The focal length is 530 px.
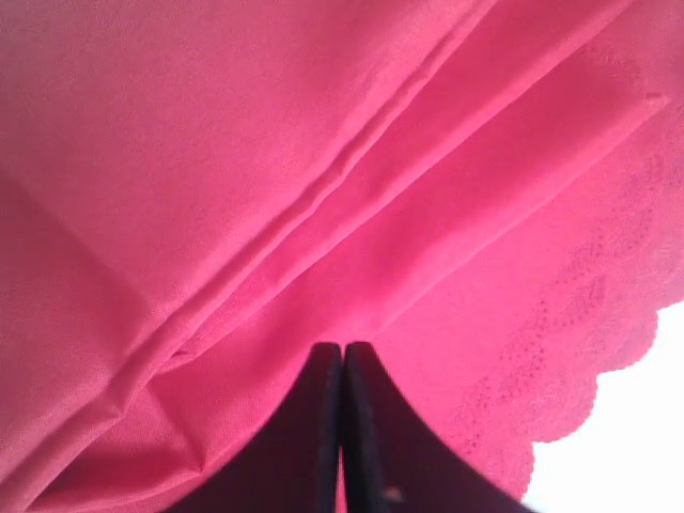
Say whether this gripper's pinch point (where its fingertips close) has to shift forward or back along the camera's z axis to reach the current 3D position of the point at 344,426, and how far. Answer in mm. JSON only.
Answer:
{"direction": "back", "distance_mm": 21}

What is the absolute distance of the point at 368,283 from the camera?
20.7 centimetres

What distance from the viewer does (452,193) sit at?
0.214 metres

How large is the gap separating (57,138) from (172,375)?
0.099m

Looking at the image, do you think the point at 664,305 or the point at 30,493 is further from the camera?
the point at 664,305

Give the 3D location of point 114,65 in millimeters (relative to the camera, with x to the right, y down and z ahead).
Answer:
(-87, -66, 206)

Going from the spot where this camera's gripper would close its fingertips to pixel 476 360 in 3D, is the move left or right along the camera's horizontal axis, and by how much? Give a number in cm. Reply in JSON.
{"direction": "right", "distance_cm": 5.2}

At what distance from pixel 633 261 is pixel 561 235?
32mm

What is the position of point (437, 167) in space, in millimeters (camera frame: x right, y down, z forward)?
(40, -28, 215)

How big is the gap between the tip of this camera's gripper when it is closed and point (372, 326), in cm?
8.5

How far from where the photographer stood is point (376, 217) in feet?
0.692

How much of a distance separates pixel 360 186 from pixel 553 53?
0.100 metres

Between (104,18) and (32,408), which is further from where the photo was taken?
(104,18)

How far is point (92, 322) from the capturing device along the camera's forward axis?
0.193 metres

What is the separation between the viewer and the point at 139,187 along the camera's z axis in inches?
7.95

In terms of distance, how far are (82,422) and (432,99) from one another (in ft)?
0.591

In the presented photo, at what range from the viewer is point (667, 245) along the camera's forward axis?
21.7 cm

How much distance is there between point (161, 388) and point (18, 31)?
0.489ft

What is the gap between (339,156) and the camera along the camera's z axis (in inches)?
8.37

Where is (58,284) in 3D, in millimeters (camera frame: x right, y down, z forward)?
(-103, 18, 195)

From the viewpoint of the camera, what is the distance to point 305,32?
21.7 centimetres

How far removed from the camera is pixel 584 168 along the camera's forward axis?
0.712 feet

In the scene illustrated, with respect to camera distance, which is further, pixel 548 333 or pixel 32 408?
pixel 548 333

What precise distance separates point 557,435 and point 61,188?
0.212 meters

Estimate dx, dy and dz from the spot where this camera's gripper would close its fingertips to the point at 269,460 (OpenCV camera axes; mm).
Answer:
(-11, -3, -47)
